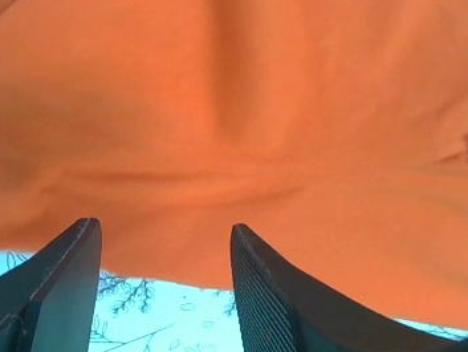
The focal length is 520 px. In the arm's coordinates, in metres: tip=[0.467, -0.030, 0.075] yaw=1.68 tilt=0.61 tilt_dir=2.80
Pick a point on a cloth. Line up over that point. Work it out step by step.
Cloth: at (328, 48)
Spot straight below the gripper: (122, 172)
Gap right in the image ≈ 0.081 m
Gap up in the image ≈ 0.043 m
Image right, in the arm's axes = (cos(yaw), sin(yaw)) = (cos(1.68), sin(1.68)) = (-0.109, 0.994)
Image up, in the arm's axes = (-sin(yaw), cos(yaw)) = (-0.994, -0.109)
Move = gap right · image right + gap up · image up = 0.081 · (-0.109, 0.994) + 0.043 · (-0.994, -0.109) = (-0.052, 0.076) m
New position = tip + move = (0.467, -0.030) + (-0.052, 0.076) = (0.415, 0.046) m
Length of the move = √((-0.052)² + 0.076²) = 0.092 m
Already lined up (within 0.02 m)? 0.092 ≥ 0.02, so no
